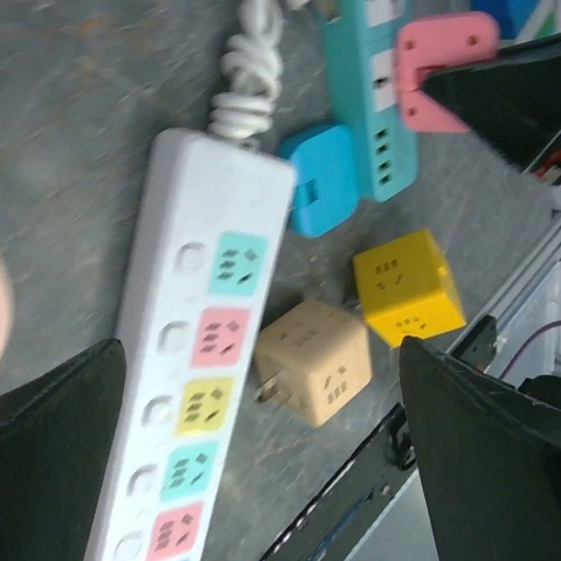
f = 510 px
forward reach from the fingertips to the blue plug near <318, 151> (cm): 18.2
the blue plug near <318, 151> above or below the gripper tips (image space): above
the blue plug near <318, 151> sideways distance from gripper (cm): 3.6 to the right
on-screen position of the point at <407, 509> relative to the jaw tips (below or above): below
